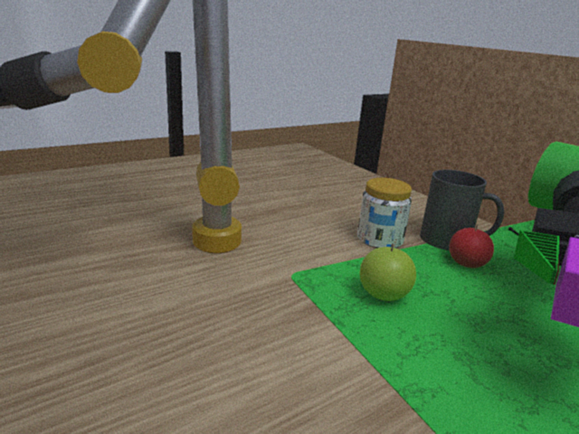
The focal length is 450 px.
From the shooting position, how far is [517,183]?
1.142 metres

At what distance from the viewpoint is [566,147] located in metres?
0.555

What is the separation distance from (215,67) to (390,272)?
341 millimetres

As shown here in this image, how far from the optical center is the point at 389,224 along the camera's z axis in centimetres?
69.5

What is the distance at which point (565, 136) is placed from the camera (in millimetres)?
1026

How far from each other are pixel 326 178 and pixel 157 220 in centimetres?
41.5

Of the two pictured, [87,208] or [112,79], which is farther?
[87,208]

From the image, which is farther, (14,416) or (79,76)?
(79,76)

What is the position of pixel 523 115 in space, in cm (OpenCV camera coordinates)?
(57.6, -25.1, 109.8)

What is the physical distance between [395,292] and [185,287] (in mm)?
270

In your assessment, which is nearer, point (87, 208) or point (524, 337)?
point (524, 337)

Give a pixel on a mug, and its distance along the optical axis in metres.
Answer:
[455,206], 0.697 metres

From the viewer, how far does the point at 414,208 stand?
0.892 metres

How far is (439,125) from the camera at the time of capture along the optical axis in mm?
1305

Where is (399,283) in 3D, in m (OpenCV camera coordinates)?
(0.135, 0.082, 0.548)

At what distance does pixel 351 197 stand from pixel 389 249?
359 millimetres

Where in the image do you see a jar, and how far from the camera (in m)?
(384,212), 0.688 m

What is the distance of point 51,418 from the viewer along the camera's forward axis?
388 millimetres

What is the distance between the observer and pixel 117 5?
46.0 cm
